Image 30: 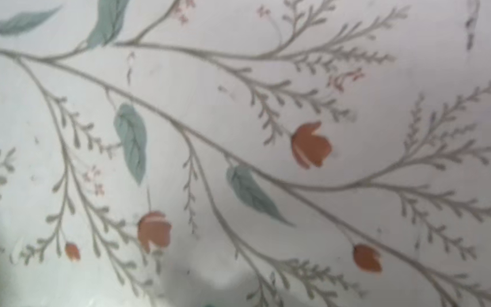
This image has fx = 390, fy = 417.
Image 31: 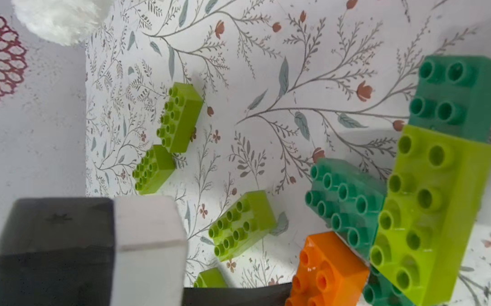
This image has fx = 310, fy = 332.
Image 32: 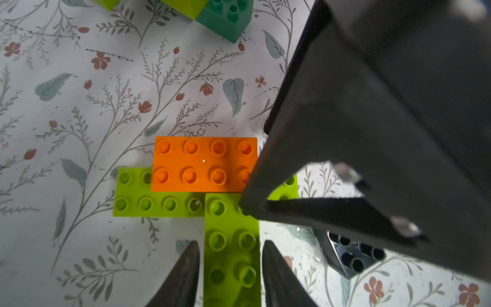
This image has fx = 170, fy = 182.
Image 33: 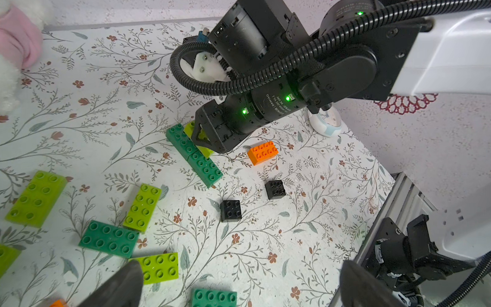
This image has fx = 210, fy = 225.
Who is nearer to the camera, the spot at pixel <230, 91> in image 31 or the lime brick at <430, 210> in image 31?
The lime brick at <430, 210> in image 31
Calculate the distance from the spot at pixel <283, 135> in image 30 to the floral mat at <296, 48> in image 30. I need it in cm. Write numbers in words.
Two centimetres
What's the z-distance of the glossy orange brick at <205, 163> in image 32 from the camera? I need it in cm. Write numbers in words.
Ten centimetres
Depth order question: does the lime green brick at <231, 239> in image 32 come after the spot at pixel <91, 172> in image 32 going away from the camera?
No
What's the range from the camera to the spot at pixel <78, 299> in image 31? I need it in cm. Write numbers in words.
Nine centimetres
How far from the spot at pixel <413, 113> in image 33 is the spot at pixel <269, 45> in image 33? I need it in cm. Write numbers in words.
Sixty-one centimetres
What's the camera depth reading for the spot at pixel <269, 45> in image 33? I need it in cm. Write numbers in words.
Nineteen centimetres
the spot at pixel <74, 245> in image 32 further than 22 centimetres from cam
No
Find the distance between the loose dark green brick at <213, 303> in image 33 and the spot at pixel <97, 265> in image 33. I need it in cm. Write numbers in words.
Sixteen centimetres
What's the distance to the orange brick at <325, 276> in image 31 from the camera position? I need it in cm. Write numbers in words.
Fifteen centimetres
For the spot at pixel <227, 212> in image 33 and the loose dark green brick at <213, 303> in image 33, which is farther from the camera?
The spot at pixel <227, 212> in image 33
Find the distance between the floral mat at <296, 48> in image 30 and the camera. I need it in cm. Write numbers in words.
Eleven centimetres
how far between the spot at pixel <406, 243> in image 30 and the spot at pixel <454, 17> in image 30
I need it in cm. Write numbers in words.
Five centimetres
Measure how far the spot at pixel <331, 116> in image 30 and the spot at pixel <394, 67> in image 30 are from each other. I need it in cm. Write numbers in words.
Two centimetres
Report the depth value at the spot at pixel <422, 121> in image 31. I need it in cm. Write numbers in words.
Twelve centimetres
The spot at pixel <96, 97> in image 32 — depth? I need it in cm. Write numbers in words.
Fifteen centimetres
